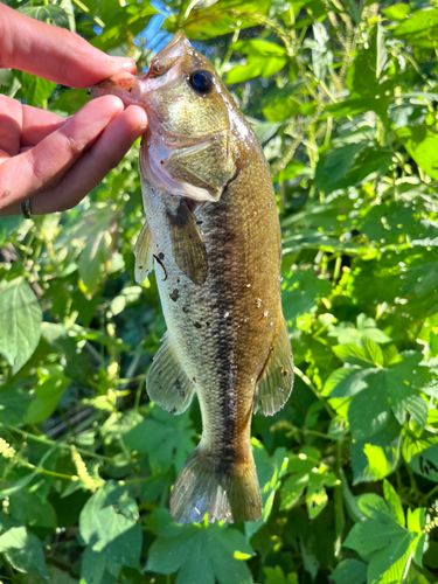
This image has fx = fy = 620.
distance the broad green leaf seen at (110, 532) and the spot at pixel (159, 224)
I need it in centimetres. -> 25 cm
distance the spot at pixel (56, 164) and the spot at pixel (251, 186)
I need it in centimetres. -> 11 cm
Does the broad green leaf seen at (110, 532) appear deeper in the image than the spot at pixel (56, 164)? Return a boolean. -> true
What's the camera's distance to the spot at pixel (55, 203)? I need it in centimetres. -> 40 cm
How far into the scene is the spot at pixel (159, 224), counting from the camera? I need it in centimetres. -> 34 cm
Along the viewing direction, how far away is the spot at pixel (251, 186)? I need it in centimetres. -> 33 cm
